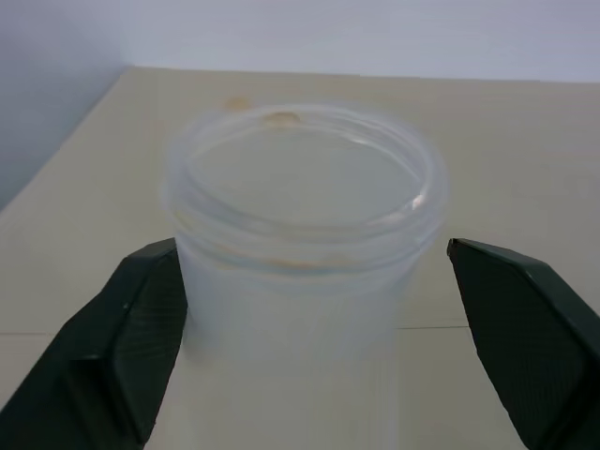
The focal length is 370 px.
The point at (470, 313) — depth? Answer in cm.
approx. 8.9 cm
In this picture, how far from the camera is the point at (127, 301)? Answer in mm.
approx. 63 mm
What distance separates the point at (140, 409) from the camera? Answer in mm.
approx. 65 mm
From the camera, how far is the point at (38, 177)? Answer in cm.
approx. 30.6 cm
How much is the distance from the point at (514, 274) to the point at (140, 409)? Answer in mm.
approx. 74 mm
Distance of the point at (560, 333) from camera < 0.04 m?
no
